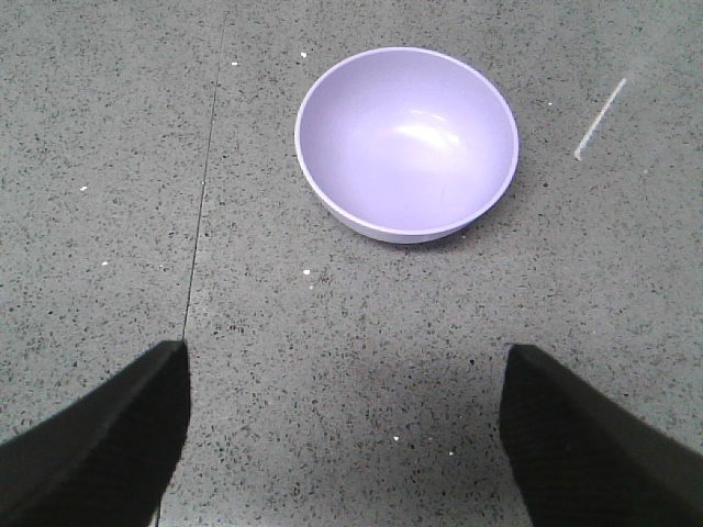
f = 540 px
**Which object has the greater depth, pixel (x=201, y=381) or pixel (x=225, y=125)?**
pixel (x=225, y=125)

**i need the depth for pixel (x=369, y=210)
Give it in centimeters.**
approx. 35 centimeters

**Give the 3D distance separating pixel (x=369, y=210) and pixel (x=201, y=381). Give it in centimeters.**
approx. 15 centimeters

**Could you check which is nearer to the camera, pixel (x=594, y=469) or pixel (x=307, y=327)?**
pixel (x=594, y=469)

**camera to pixel (x=479, y=368) distance pls
Give it in centimeters.**
approx. 33 centimeters

